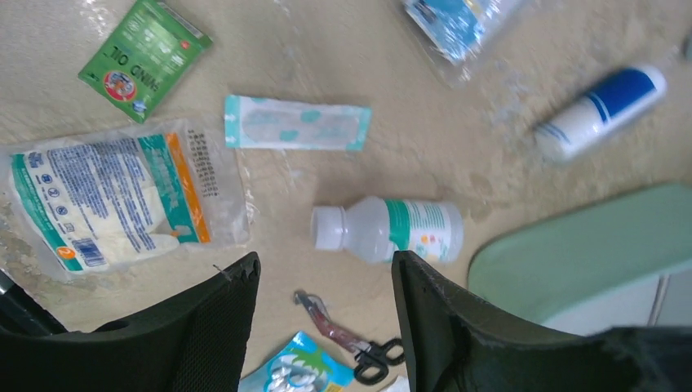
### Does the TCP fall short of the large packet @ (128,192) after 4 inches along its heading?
nope

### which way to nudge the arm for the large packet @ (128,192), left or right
Going by the photo, left.

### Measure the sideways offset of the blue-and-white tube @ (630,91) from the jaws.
Best guess: 7.7 inches right.

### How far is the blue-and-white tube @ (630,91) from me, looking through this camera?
The depth is 9.1 inches.

